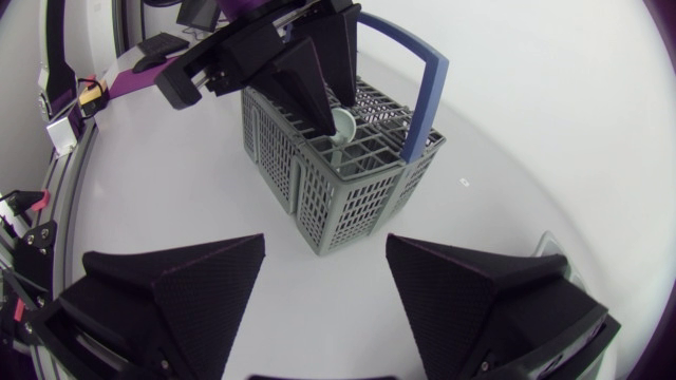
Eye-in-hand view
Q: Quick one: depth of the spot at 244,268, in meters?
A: 0.091
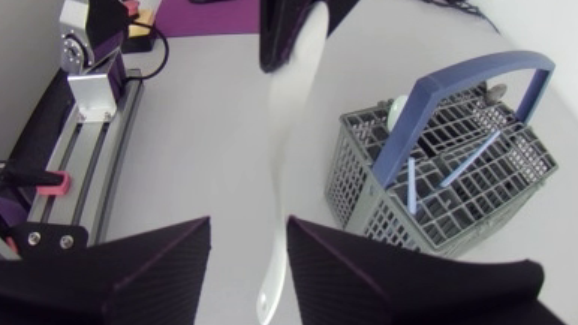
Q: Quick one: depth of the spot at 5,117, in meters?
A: 1.138
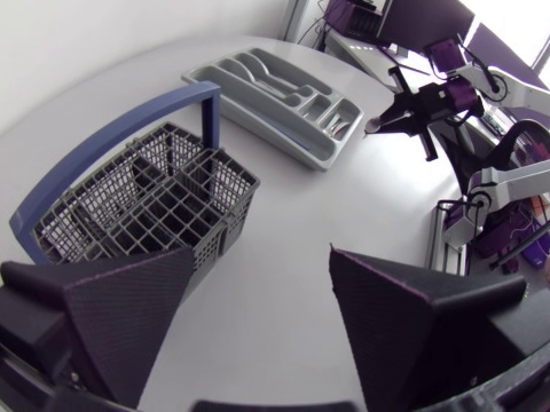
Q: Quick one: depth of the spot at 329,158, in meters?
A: 0.461
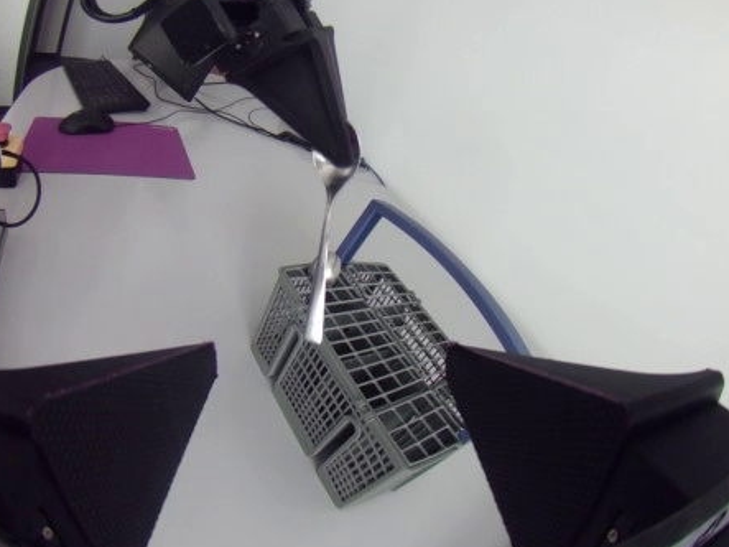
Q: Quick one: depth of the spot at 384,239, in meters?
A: 0.779
